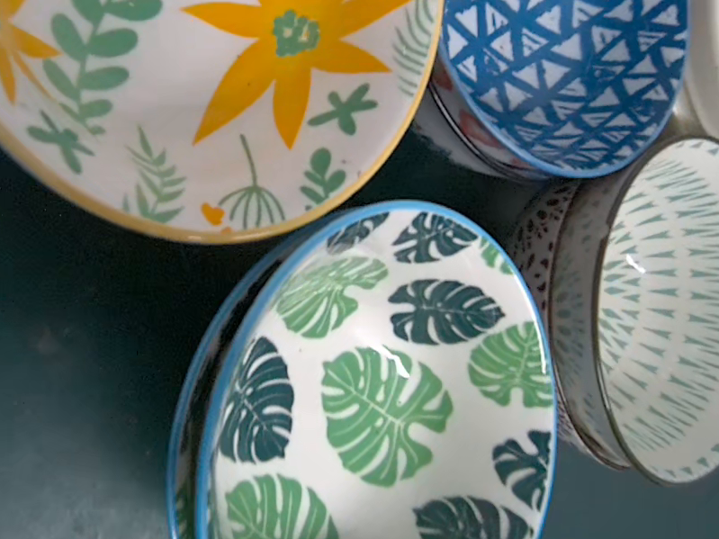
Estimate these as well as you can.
Which lies at a shorter distance from the camera: the point at <69, 300> or the point at <376, 391>?

the point at <69, 300>

I want to know how far the point at <388, 247> is from the camera. Give it in inches. Round it. Write numbers in words.

seven inches

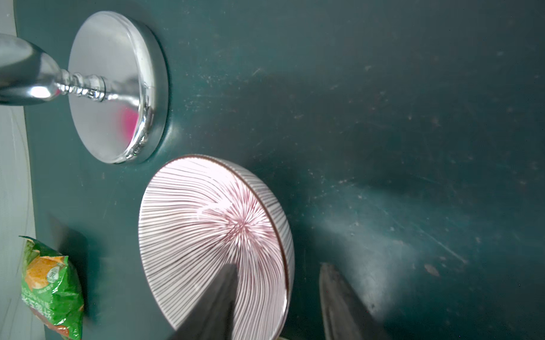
Which lies at a shorter distance from the camera: the point at <152, 22> or the point at <178, 161>?

the point at <178, 161>

I want to know how far the point at <413, 273> is from the camera. Give it in inches. Round it. Write numbers in words.

five inches

